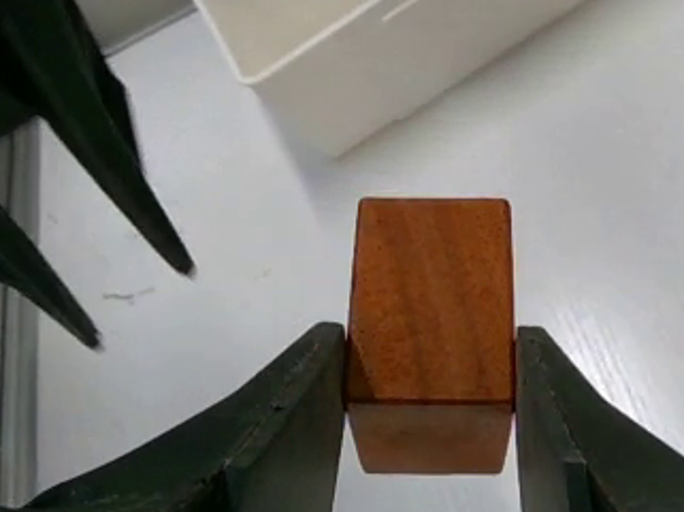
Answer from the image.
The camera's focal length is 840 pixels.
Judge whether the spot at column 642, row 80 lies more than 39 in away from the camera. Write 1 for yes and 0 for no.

0

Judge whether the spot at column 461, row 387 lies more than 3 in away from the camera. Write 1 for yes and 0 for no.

1

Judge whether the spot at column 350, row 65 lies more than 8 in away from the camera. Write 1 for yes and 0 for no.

1

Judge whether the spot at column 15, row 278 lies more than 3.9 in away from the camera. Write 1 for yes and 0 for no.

1

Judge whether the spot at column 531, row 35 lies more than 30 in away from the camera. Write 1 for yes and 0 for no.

0

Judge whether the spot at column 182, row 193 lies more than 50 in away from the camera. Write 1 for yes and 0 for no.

0

